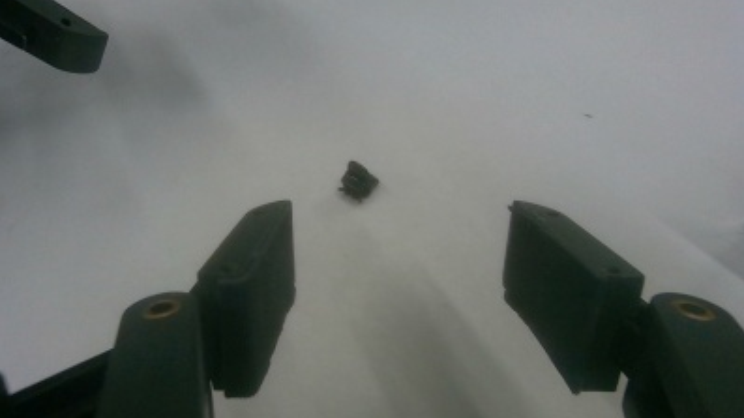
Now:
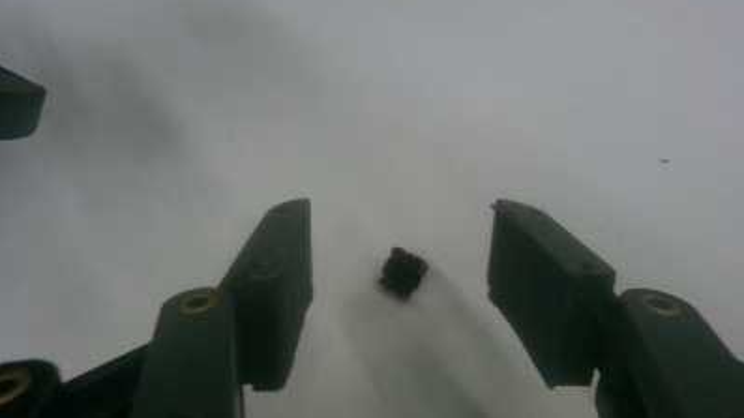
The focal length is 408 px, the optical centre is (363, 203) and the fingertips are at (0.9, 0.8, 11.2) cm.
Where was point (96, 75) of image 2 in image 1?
[141, 49]
